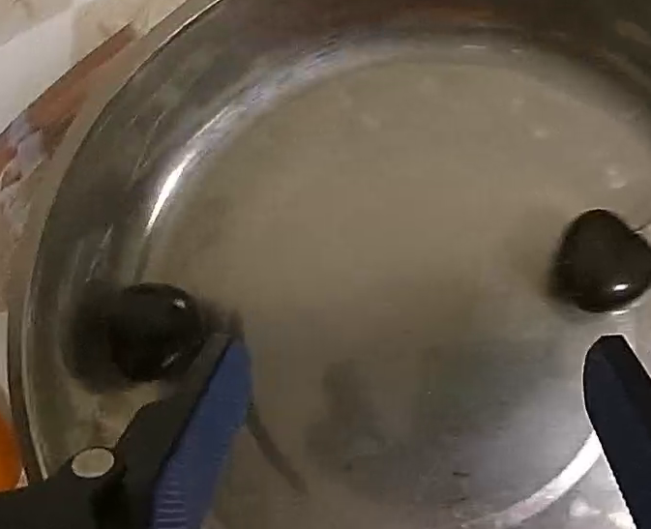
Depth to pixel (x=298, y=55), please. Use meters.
Approx. 0.181 meters
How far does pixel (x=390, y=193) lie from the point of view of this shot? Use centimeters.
Approx. 17.3 centimeters
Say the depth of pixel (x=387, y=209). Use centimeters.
Approx. 17.3 centimeters
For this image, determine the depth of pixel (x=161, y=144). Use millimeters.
Approx. 182 millimeters
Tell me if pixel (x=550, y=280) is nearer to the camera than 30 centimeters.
Yes
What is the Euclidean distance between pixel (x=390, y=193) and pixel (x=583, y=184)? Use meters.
Approx. 0.057 meters
